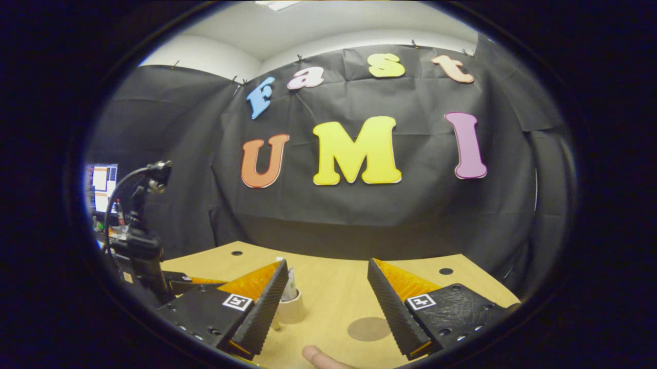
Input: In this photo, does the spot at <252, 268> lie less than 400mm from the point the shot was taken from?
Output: Nope.
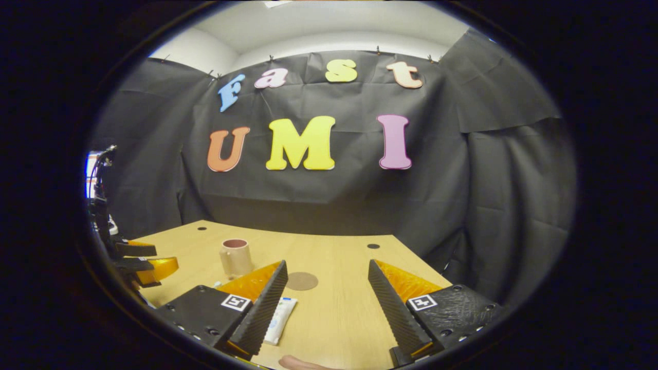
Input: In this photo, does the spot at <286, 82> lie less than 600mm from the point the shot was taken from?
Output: Nope.
